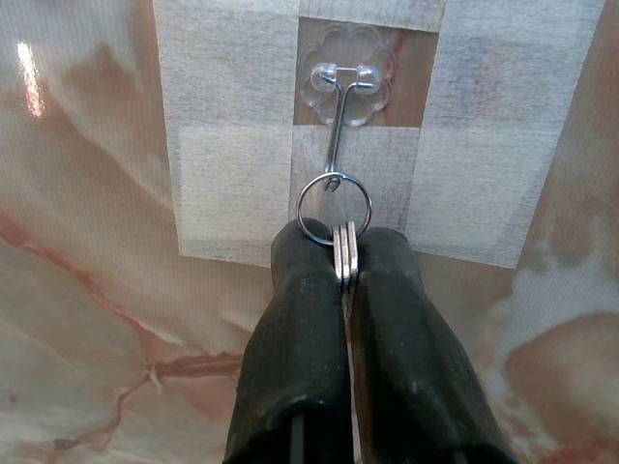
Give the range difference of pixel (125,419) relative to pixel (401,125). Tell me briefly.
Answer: The gap is 0.069 m.
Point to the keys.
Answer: (344,253)
